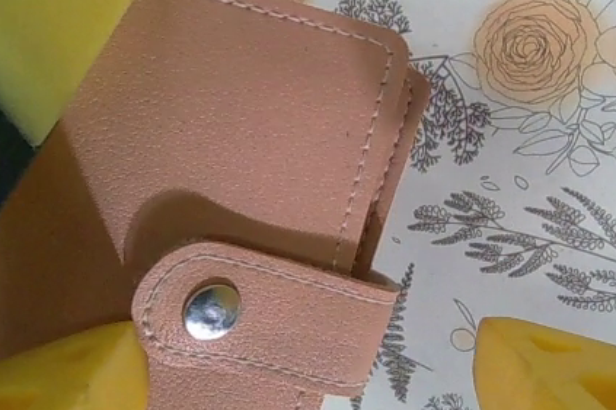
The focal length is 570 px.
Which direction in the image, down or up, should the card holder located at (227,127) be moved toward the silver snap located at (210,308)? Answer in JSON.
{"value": "down"}
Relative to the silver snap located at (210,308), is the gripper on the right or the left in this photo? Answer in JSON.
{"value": "right"}
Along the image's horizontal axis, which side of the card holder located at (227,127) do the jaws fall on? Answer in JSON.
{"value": "right"}
